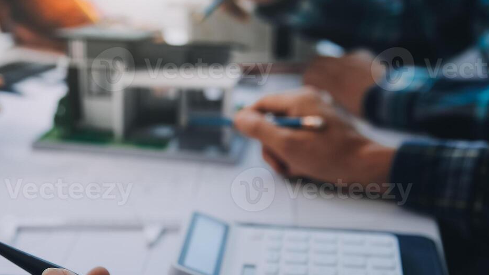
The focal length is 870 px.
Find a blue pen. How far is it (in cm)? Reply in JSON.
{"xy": [270, 118], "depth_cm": 93.0}
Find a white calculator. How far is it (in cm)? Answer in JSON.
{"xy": [292, 264], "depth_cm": 68.4}
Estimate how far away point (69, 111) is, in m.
1.02
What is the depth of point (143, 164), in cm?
94.5
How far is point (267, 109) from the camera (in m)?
0.94
